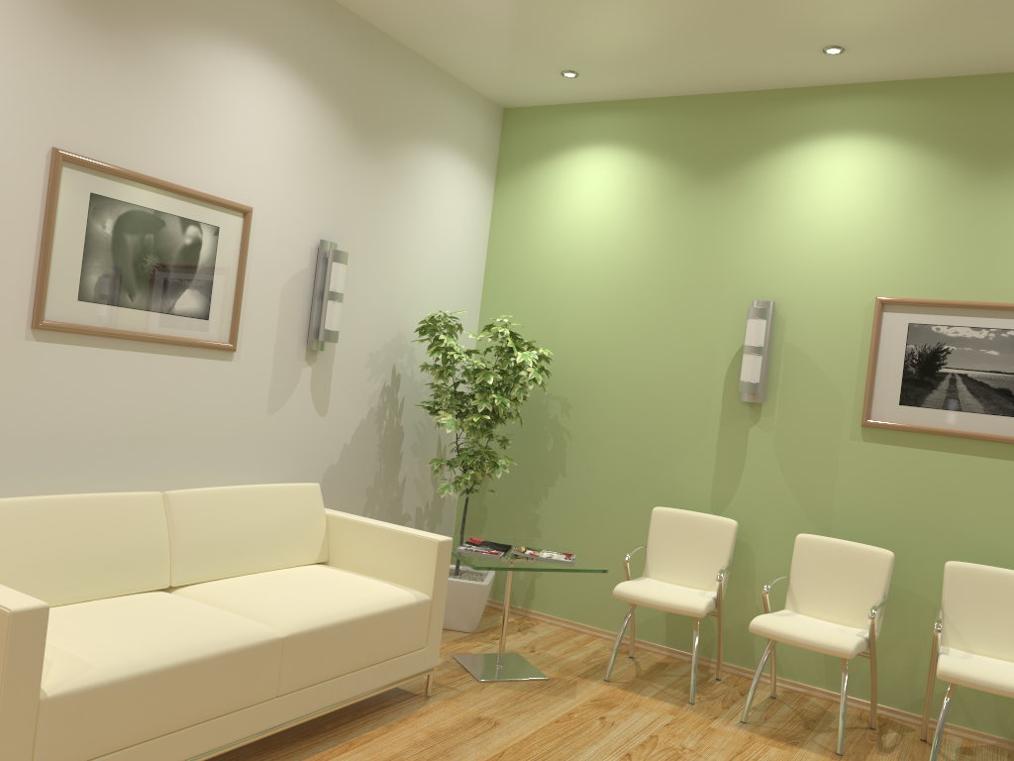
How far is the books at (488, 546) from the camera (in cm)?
455.4
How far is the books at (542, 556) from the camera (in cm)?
457.1
